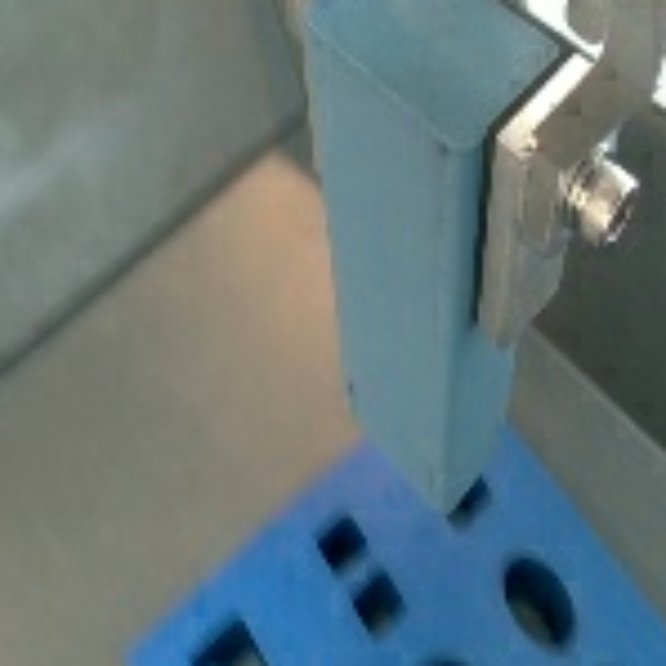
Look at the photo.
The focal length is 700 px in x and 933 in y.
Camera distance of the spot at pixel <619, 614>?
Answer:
35.0 centimeters.
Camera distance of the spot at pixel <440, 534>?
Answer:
38.1 centimeters.
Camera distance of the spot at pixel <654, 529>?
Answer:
42.0 centimeters.
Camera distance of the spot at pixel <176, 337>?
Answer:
51.7 centimeters.
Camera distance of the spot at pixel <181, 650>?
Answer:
36.4 centimeters.
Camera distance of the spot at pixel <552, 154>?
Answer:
10.0 centimeters.
